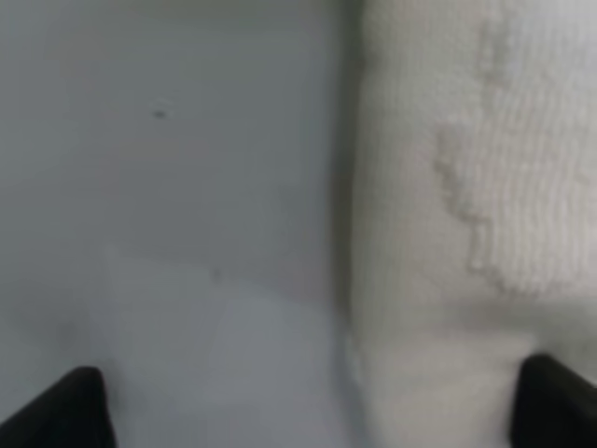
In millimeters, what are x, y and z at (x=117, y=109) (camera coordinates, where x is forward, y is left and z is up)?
(108, 35, 22)

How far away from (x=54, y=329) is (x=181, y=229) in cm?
4.1

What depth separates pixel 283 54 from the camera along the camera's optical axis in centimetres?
10.1

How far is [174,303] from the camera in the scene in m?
0.12

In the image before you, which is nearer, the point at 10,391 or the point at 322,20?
the point at 322,20

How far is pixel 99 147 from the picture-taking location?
0.11 metres

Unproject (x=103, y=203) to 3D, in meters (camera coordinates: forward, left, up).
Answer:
(0.116, 0.040, 0.005)

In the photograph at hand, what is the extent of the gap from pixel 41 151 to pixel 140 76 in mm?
26

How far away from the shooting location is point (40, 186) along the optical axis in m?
0.12

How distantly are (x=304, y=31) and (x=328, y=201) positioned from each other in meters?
0.03

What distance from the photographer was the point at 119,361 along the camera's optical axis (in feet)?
0.43

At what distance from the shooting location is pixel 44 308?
0.420ft

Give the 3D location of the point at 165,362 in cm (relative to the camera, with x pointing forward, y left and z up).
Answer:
(13.1, 3.1, -3.1)

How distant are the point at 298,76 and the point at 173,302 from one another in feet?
0.18

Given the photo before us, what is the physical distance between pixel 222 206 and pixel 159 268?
20 millimetres

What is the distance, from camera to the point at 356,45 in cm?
9.9

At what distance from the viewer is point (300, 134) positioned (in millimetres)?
107

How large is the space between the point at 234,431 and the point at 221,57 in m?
0.09

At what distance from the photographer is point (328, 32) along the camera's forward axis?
0.10 m
